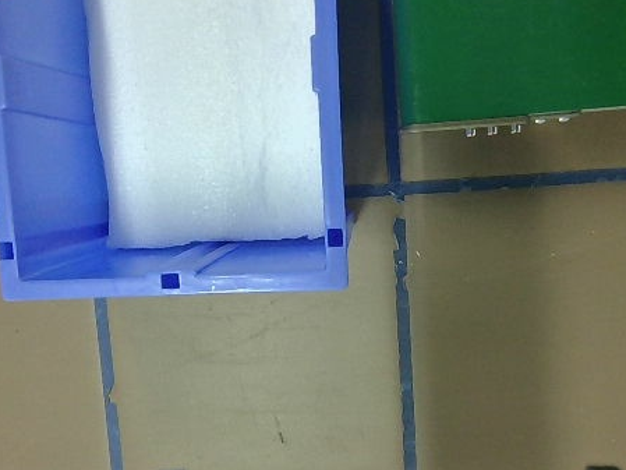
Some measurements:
- Order the spot at [324, 334] and the spot at [483, 84] by distance to the camera: which is closest?
= spot at [483, 84]
- Say the depth of the spot at [112, 168]. Measure in m.
= 0.474
- Report the depth value at the spot at [85, 187]. Measure in m.
= 0.462
